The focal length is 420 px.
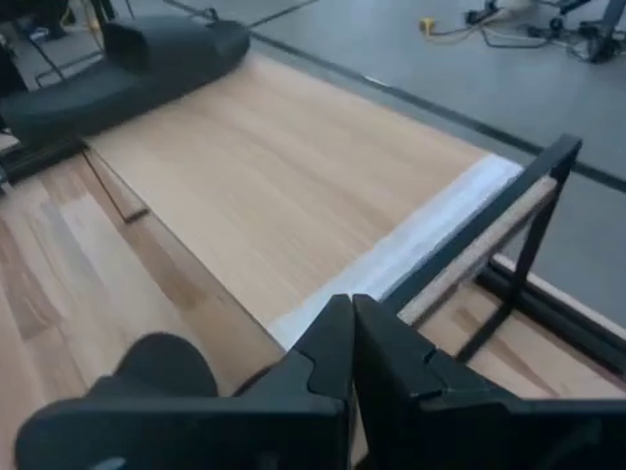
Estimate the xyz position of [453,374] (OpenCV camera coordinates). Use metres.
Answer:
(0.021, 0.021, 0.065)

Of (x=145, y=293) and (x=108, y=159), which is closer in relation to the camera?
(x=108, y=159)

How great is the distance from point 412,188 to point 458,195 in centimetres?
2.9

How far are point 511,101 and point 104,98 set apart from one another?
2.27 metres

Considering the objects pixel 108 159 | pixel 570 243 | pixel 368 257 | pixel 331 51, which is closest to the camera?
pixel 368 257

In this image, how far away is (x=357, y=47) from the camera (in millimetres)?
2859

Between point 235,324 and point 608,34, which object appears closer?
point 235,324

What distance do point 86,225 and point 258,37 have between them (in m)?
3.05

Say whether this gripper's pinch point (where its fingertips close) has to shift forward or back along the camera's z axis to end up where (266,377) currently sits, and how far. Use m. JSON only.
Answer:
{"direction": "back", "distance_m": 0.045}

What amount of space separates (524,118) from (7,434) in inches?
89.48

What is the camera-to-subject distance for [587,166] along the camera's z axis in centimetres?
177.2

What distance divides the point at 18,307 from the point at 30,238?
0.359ft

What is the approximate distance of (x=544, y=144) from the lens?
6.283ft

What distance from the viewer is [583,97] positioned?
213.2cm

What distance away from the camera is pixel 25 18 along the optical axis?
0.88 meters

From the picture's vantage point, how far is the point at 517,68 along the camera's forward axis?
7.906ft

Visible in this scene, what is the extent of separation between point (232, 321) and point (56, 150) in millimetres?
426

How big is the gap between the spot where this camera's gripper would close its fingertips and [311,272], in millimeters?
131

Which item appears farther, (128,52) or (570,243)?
(570,243)

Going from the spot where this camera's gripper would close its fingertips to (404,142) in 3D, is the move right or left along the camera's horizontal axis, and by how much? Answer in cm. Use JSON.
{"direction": "right", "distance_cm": 5.8}

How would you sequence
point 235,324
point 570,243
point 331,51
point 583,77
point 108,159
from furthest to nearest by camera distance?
1. point 331,51
2. point 583,77
3. point 570,243
4. point 235,324
5. point 108,159

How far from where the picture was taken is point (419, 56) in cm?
265.7

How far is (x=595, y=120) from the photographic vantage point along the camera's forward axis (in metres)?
1.99

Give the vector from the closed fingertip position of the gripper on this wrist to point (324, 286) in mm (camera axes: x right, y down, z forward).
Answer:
(-4, 9, 122)

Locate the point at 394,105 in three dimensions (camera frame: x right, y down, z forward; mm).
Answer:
(437, -696, 2285)

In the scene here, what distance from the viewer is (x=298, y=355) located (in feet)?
0.23

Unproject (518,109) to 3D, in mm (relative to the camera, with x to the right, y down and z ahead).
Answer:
(1030, -631, 2129)
